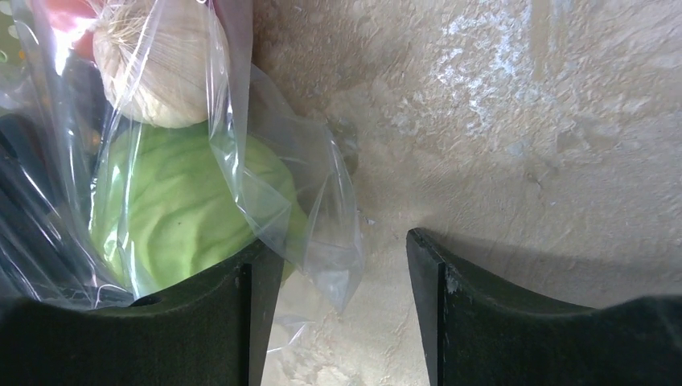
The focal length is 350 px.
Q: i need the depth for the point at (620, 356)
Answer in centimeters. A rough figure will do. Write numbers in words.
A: four centimetres
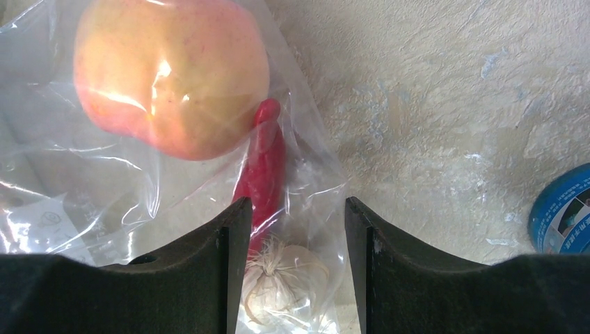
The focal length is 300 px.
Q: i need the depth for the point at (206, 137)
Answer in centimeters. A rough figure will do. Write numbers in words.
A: twelve centimetres
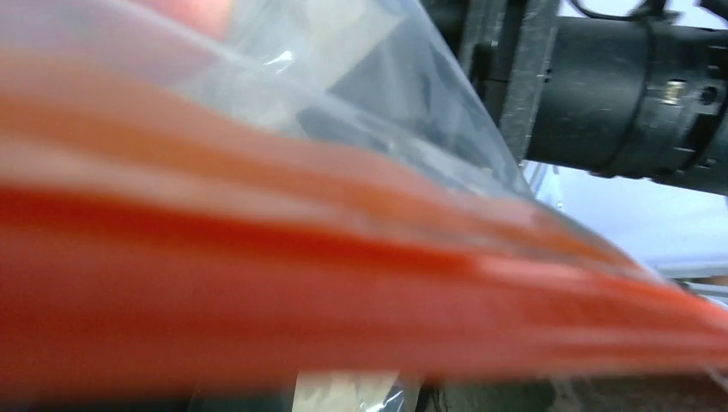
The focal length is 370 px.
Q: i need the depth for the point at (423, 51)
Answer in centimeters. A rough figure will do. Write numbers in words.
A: thirteen centimetres
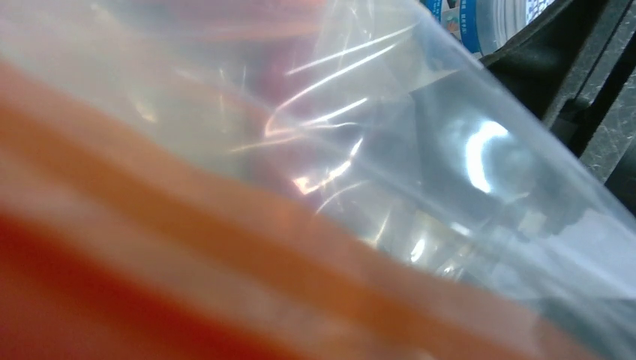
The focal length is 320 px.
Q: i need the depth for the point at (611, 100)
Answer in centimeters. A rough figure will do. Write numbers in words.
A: ten centimetres
